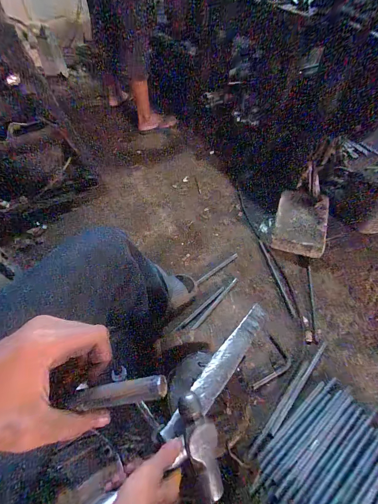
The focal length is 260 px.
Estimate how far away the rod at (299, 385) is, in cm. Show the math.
Endpoints: (323, 342), (269, 432)
Actual span: about 31.5 cm
Span in the image = sqrt((323 - 269)^2 + (432 - 342)^2) = 105 px
Depth = focal length * actual span / span in the image = 260 * 31.5 / 105 = 78.0 cm
